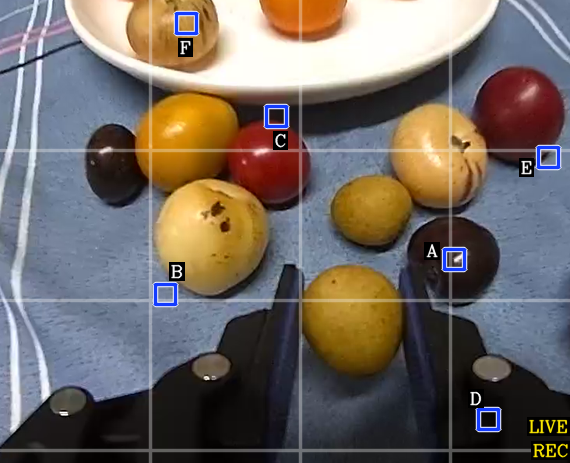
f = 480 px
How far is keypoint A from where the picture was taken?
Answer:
14.9 centimetres.
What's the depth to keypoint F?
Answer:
19.8 centimetres.
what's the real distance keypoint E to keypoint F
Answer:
17.7 centimetres.
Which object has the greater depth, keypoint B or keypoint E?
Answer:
Keypoint E.
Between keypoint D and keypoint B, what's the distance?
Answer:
12.2 centimetres.
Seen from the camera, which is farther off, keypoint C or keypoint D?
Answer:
Keypoint C.
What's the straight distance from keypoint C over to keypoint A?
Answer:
10.4 centimetres.
